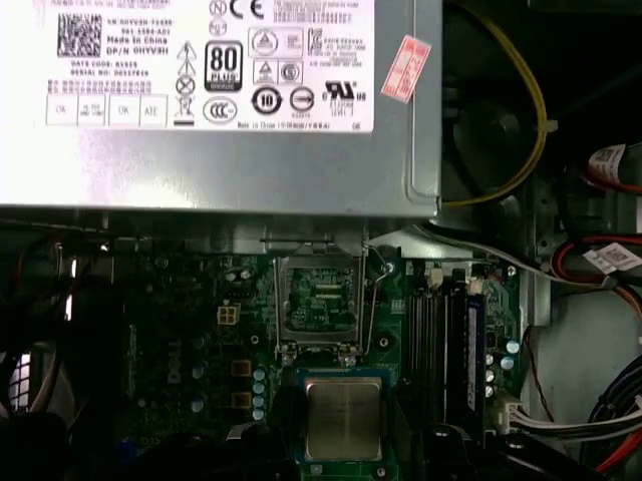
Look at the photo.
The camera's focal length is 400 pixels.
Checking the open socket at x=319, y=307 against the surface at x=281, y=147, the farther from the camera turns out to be the open socket at x=319, y=307.
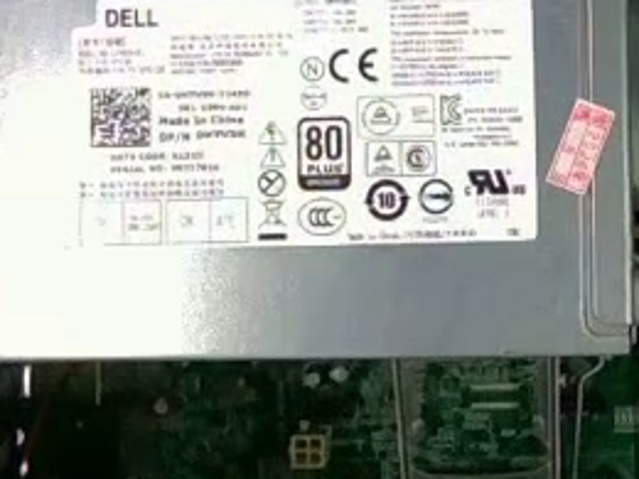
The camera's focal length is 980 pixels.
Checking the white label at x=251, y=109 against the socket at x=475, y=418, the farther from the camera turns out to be the socket.
